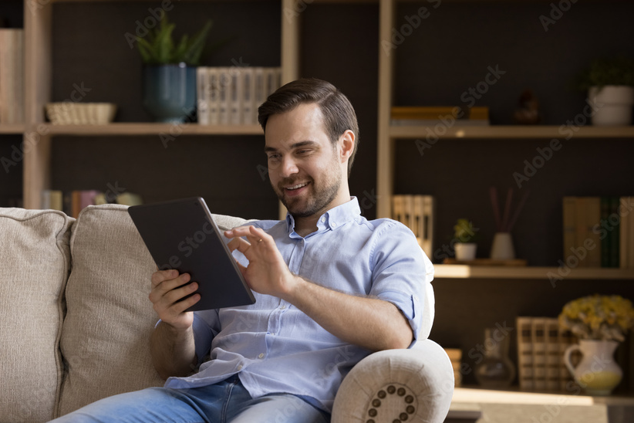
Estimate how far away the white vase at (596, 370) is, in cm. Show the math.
Opposite edges: (567, 367), (620, 368)
Physical size: about 18.2 cm
Apparent size = sqrt((620 - 567)^2 + (368 - 367)^2) = 53 px
Focal length: about 770 px
Depth = focal length * physical size / apparent size = 770 * 18.2 / 53 = 264.4 cm
